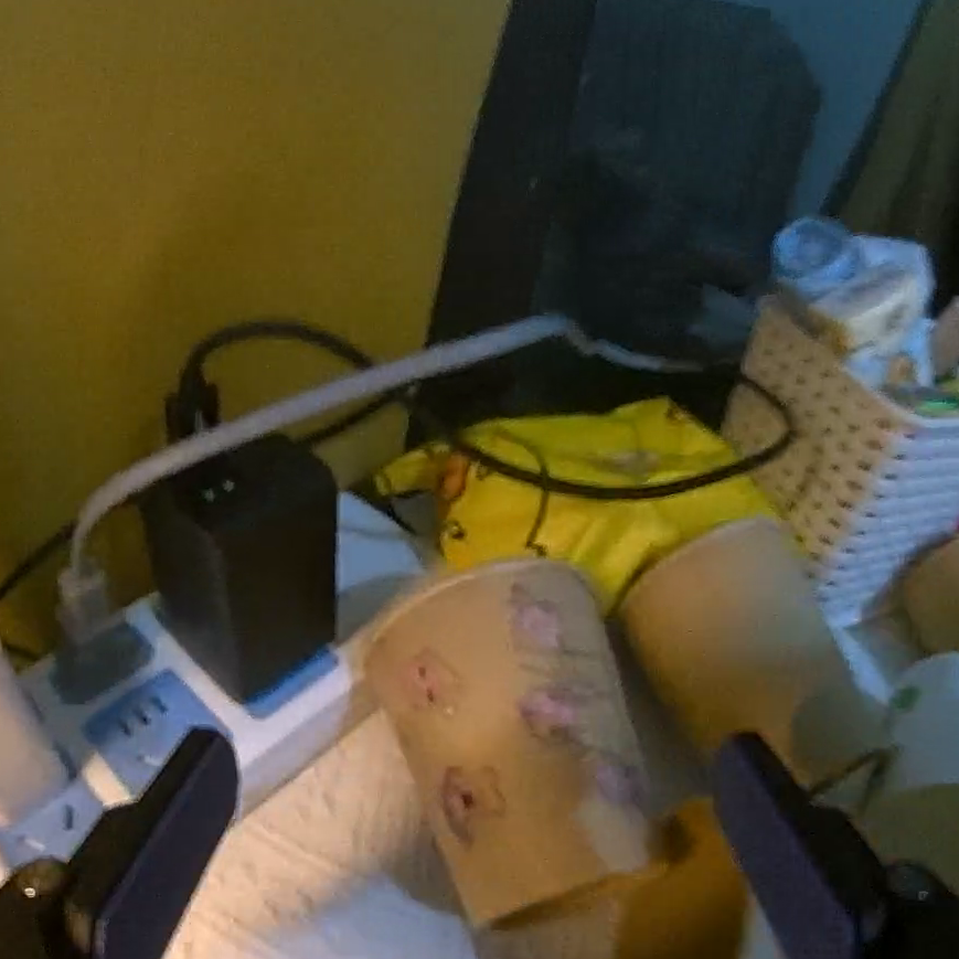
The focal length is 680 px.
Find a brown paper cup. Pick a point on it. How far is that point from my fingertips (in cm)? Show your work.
Where the fingertips would meet: pixel (467, 740), depth ≈ 13.1 cm
Brown paper cup: pixel (494, 677), depth ≈ 16.2 cm
Forward = object depth − fingertip depth = 16.2 − 13.1 = 3.1 cm
Right of the fingertips ≈ 0.7 cm
Down from the fingertips ≈ -0.8 cm
Total distance = √(forward² + right² + down²) = √(3.1² + 0.7² + (-0.8)²) = 3.3 cm
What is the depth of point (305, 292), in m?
0.171
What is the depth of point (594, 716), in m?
0.159
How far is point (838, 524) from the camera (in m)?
0.231
